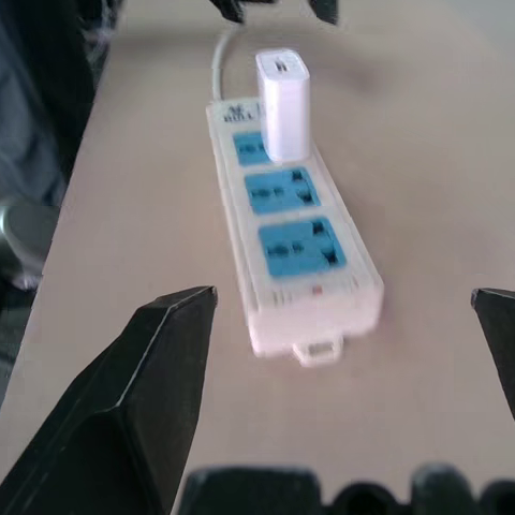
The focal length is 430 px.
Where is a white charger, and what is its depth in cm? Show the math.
Pixel: (281, 70)
Opposite edges: (281, 50), (290, 161)
Size in the image = sqrt((290 - 281)^2 + (161 - 50)^2) = 111 px
True size ≈ 5.5 cm
Depth = focal length * true size / size in the image = 430 * 5.5 / 111 = 21.3 cm
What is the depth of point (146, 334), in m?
0.070
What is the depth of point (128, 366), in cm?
6.4
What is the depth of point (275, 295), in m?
0.162
